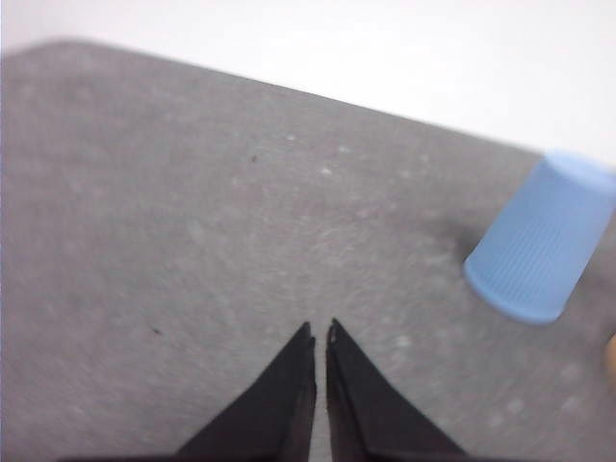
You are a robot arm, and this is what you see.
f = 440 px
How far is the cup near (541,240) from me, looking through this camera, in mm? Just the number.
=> 319
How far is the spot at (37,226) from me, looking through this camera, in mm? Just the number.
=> 300
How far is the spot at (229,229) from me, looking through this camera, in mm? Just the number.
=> 349
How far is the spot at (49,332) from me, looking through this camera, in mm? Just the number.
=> 234
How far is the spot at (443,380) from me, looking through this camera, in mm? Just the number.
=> 272
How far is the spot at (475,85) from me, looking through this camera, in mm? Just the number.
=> 675
